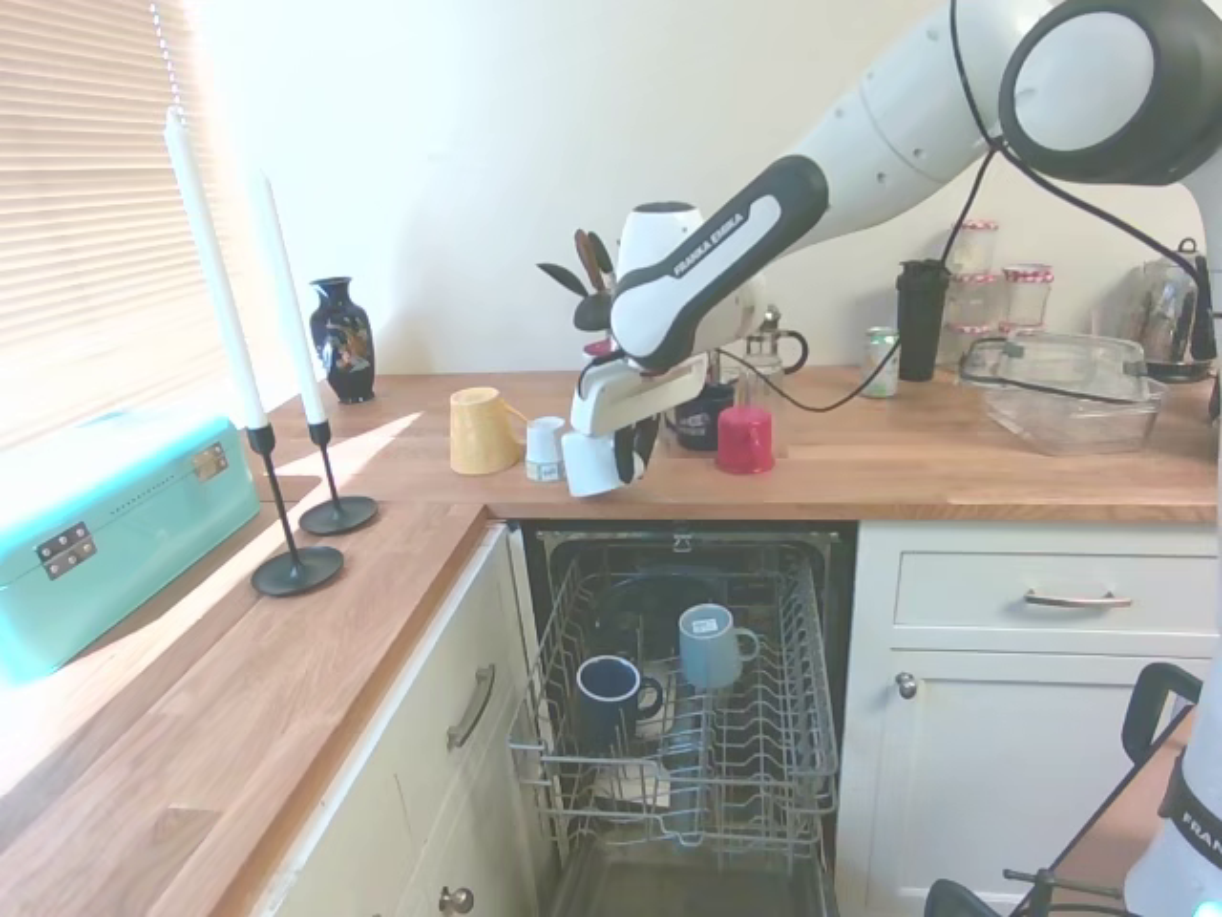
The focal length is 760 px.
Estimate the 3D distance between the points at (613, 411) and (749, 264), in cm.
29.0
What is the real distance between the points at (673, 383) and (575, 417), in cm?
13.8
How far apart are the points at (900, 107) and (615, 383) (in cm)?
40.7
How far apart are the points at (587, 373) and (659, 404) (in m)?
0.130
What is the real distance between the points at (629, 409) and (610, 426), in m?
0.032
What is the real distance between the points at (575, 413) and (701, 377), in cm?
18.9
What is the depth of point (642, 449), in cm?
97.1
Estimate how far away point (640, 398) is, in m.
0.902
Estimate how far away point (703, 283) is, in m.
0.664
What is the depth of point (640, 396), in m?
0.900
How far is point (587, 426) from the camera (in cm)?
86.5
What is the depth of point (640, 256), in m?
0.800
